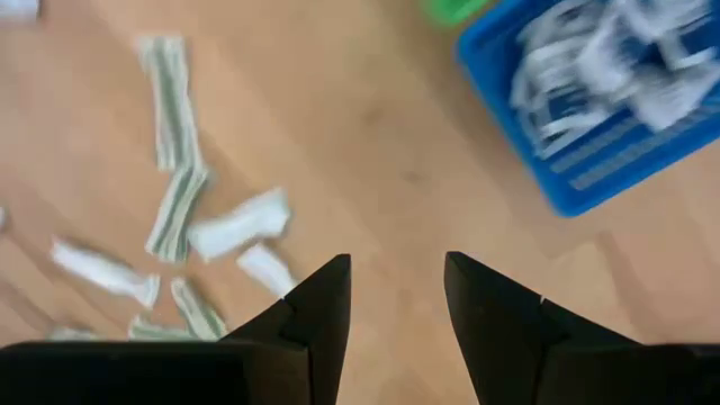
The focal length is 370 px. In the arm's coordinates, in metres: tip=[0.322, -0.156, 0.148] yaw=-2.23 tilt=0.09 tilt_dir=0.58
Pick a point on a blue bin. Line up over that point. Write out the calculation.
Blue bin: at (611, 159)
Going straight down, the gripper lands at: (396, 162)
Gap right in the picture ~ 0.118 m
Gap up in the picture ~ 0.013 m
Picture right, in the arm's axes = (cos(yaw), sin(yaw)) = (cos(-2.23), sin(-2.23)) = (-0.612, -0.790)
Picture up, in the arm's axes = (-sin(yaw), cos(yaw)) = (0.790, -0.612)
Move = gap right * picture right + gap up * picture up = 0.118 * (-0.612, -0.790) + 0.013 * (0.790, -0.612) = (-0.062, -0.101) m
New position = tip + move = (0.322, -0.156) + (-0.062, -0.101) = (0.260, -0.257) m
Distance to move = sqrt((-0.062)**2 + (-0.101)**2) = 0.119 m
Lined up to begin with (within 0.02 m)? 0.119 >= 0.02, so no
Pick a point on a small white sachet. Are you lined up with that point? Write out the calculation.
Small white sachet: at (86, 263)
Going straight down, the gripper lands at: (396, 162)
Gap right in the picture ~ -0.250 m
Gap up in the picture ~ -0.087 m
Picture right, in the arm's axes = (cos(yaw), sin(yaw)) = (cos(-2.23), sin(-2.23)) = (-0.612, -0.790)
Picture up, in the arm's axes = (-sin(yaw), cos(yaw)) = (0.790, -0.612)
Move = gap right * picture right + gap up * picture up = -0.250 * (-0.612, -0.790) + (-0.087) * (0.790, -0.612) = (0.084, 0.251) m
New position = tip + move = (0.322, -0.156) + (0.084, 0.251) = (0.406, 0.095) m
Distance to move = sqrt(0.084**2 + 0.251**2) = 0.265 m
Lined up (within 0.02 m)? 0.265 >= 0.02, so no
